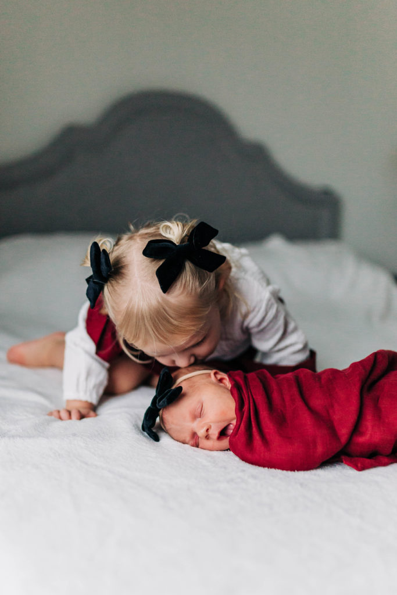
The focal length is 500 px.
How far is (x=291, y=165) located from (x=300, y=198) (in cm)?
18

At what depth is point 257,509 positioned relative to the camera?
2.21ft

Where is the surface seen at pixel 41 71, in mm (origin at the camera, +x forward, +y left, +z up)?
(1969, 620, 895)

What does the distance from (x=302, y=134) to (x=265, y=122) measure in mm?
219

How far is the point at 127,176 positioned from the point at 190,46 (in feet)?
2.11

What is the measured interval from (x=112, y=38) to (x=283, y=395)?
1767 mm

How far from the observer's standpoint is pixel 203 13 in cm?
215

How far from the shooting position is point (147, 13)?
6.77ft

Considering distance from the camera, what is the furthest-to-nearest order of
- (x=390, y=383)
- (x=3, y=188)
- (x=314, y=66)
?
1. (x=314, y=66)
2. (x=3, y=188)
3. (x=390, y=383)

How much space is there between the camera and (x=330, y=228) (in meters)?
2.52

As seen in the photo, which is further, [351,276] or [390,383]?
[351,276]

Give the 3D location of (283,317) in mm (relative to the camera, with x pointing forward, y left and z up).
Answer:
(1216, -207, -49)

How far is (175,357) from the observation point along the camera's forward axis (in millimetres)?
1012

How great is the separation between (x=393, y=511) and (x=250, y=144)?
6.32ft

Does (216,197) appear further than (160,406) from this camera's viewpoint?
Yes

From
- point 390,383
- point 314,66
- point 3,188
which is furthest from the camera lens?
point 314,66

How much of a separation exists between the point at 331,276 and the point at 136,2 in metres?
1.37

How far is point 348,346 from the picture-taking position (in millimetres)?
1479

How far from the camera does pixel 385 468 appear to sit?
792 millimetres

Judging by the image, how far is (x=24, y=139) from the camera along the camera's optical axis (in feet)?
6.59

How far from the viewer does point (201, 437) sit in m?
0.89

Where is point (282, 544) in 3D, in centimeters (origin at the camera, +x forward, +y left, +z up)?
(60, -10, -30)
